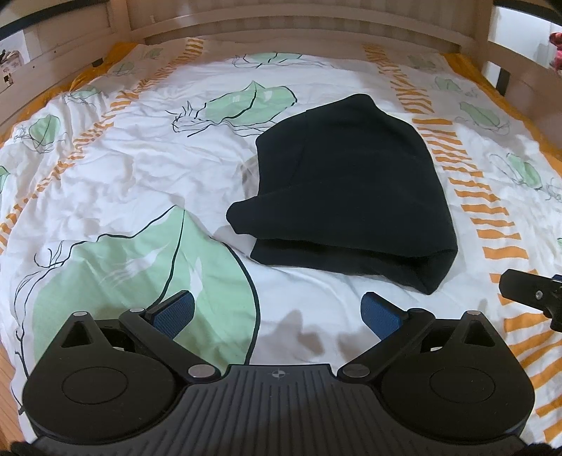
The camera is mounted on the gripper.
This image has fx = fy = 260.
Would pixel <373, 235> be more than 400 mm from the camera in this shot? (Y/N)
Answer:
N.
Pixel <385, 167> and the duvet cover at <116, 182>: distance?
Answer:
Roughly 394 mm.
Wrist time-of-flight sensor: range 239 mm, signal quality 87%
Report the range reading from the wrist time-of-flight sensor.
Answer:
239 mm
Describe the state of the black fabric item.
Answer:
It is folded over on itself.
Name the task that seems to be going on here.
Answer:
Folding a cloth item on a bed
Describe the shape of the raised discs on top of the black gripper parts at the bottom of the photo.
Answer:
The raised discs are round.
